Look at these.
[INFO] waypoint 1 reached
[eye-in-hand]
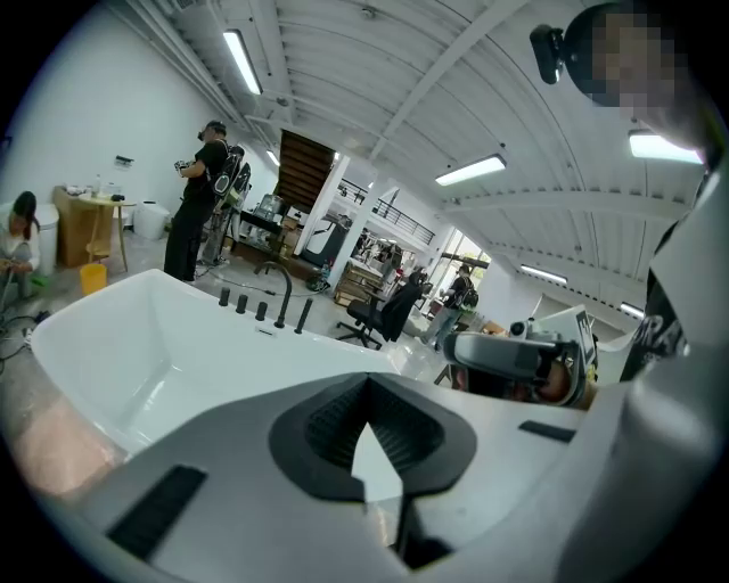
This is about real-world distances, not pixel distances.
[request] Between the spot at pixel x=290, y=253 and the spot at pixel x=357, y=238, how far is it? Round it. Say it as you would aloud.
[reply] one hundred twenty-eight centimetres
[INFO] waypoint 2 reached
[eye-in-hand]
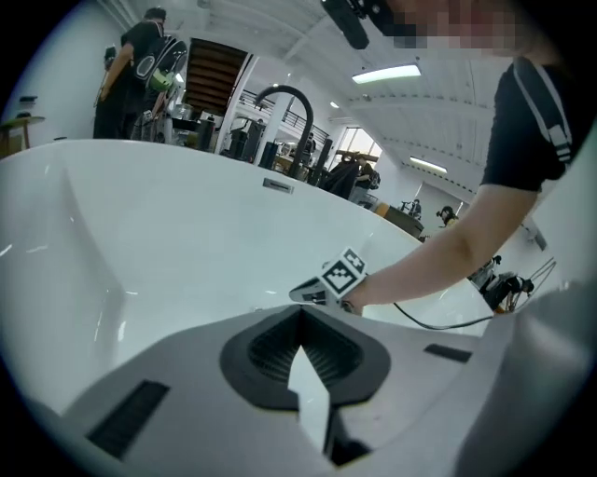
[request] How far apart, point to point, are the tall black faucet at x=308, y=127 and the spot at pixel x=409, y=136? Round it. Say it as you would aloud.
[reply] three hundred ninety-seven centimetres
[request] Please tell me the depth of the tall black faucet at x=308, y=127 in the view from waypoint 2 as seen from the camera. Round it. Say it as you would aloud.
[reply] thirty-nine centimetres
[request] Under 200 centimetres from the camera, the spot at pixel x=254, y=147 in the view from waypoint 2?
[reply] no
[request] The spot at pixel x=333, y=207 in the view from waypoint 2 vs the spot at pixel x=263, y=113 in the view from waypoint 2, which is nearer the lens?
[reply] the spot at pixel x=333, y=207 in the view from waypoint 2
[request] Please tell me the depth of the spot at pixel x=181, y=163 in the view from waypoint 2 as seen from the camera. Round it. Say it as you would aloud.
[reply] twenty-five centimetres
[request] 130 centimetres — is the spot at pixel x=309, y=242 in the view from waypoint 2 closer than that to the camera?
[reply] yes
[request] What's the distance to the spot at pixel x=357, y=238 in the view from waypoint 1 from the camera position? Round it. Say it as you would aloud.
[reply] three hundred seven centimetres
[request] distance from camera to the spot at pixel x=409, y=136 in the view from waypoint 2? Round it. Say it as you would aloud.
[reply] two hundred forty-five centimetres
